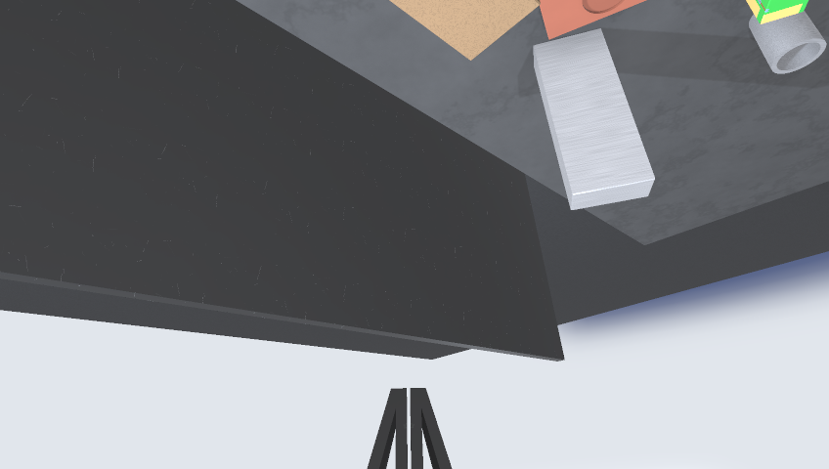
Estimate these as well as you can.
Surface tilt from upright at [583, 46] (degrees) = 0
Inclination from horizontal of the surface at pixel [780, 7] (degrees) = 0
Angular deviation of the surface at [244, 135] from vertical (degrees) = 0
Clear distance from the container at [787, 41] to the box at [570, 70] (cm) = 15.6
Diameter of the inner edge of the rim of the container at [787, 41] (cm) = 3.6
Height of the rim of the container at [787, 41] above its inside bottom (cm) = 5.9
